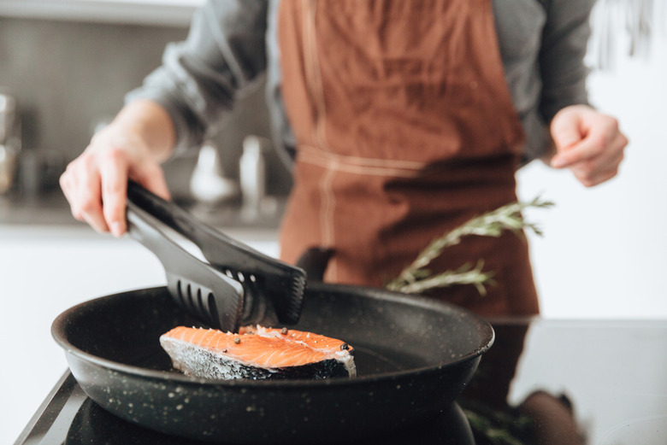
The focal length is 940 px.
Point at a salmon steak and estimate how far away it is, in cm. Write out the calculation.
Location: (257, 353)
Endpoints: (162, 346), (353, 358)
Size in pixels = √((353 − 162)² + (358 − 346)²) = 191 px
Physical size ≈ 12.1 cm
Distance = focal length × physical size ÷ size in pixels = 940 × 12.1 ÷ 191 = 59.5 cm
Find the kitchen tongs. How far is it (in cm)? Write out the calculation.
Location: (224, 270)
Endpoints: (128, 210), (296, 321)
Size in pixels = √((296 − 128)² + (321 − 210)²) = 201 px
Physical size ≈ 13.8 cm
Distance = focal length × physical size ÷ size in pixels = 940 × 13.8 ÷ 201 = 64.5 cm
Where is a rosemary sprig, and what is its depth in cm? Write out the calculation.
Location: (451, 238)
Endpoints: (390, 289), (547, 201)
Size in pixels = √((547 − 390)² + (289 − 201)²) = 180 px
Physical size ≈ 15.5 cm
Distance = focal length × physical size ÷ size in pixels = 940 × 15.5 ÷ 180 = 80.9 cm
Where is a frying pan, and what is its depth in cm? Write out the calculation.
Location: (277, 412)
Endpoints: (72, 371), (479, 360)
Size in pixels = √((479 − 72)² + (371 − 360)²) = 407 px
Physical size ≈ 22.6 cm
Distance = focal length × physical size ÷ size in pixels = 940 × 22.6 ÷ 407 = 52.2 cm
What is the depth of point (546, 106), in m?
1.019
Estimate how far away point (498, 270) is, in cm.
93.0
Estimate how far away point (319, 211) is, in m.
0.971
